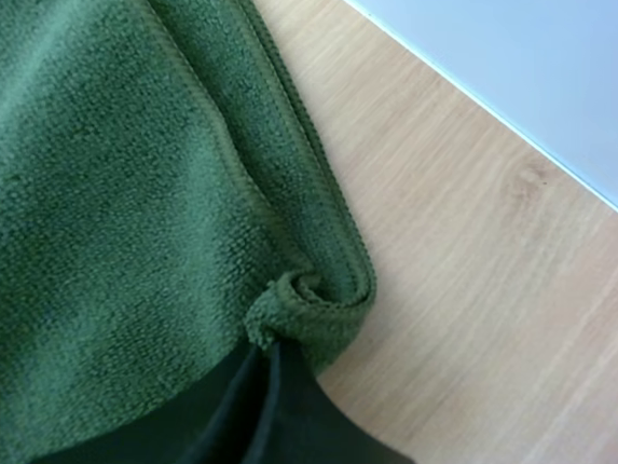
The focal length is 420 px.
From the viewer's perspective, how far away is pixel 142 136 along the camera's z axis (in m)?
0.140

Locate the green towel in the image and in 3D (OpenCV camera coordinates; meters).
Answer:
(99, 174), at (-0.068, -0.019, 0.138)

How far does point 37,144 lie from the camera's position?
13.4 cm

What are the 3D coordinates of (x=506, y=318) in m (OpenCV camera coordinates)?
(0.062, 0.027, 0.129)

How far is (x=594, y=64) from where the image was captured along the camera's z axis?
0.480ft

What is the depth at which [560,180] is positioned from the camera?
13.8cm

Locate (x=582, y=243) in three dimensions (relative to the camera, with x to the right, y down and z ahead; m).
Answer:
(0.089, 0.004, 0.133)

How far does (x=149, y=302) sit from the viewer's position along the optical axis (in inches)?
5.10

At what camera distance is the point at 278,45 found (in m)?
0.158

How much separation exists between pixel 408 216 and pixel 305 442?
0.095 m

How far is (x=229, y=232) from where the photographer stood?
0.411 feet

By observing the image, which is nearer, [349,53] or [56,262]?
[56,262]

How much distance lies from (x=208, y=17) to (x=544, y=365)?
0.158 metres

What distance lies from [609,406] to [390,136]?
0.357 ft

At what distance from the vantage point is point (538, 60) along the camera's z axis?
148 mm

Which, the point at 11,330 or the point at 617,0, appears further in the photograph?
the point at 617,0

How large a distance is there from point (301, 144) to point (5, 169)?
9.3 cm

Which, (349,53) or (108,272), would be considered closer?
(108,272)
